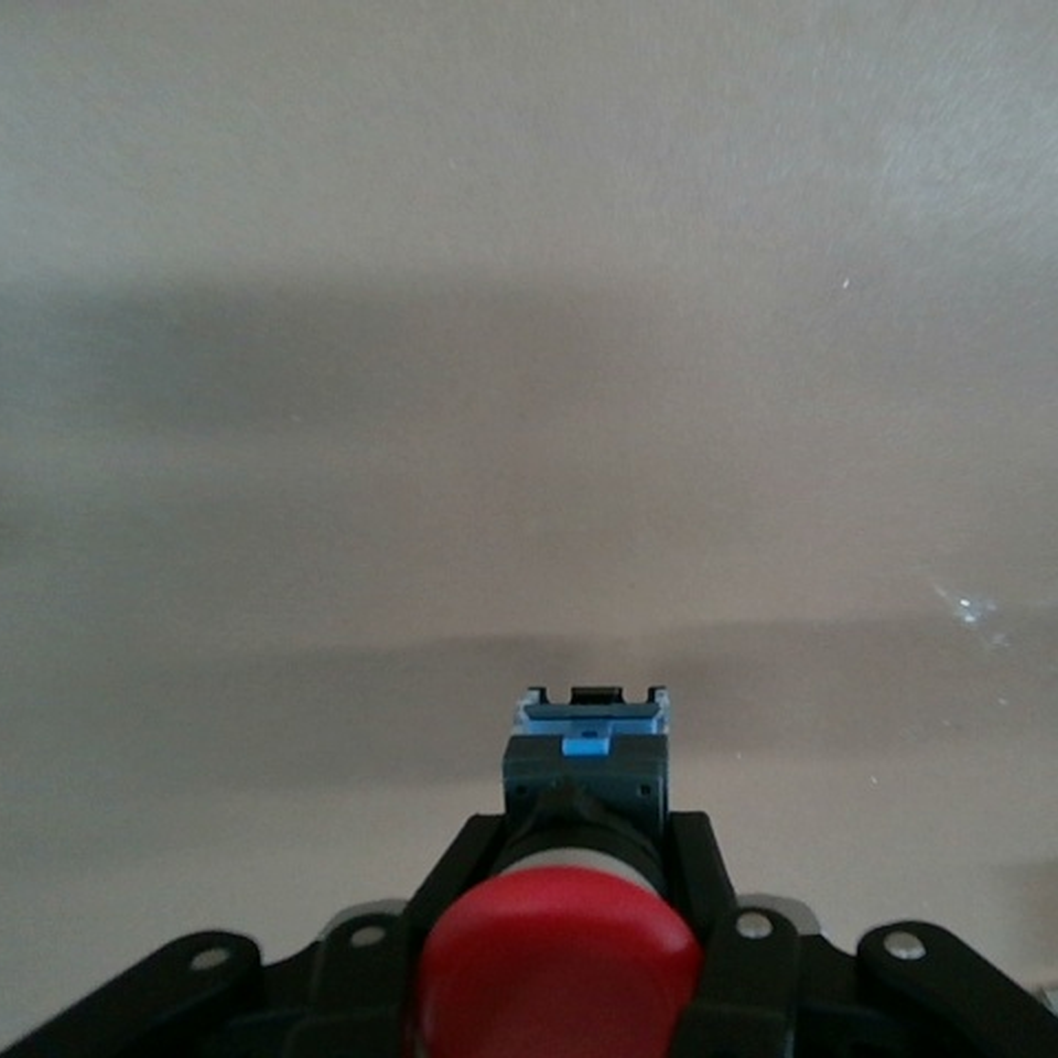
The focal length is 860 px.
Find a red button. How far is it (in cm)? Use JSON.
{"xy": [554, 959], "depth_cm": 10.0}
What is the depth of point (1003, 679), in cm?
22.2
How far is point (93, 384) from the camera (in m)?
0.185
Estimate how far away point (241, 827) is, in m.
0.225
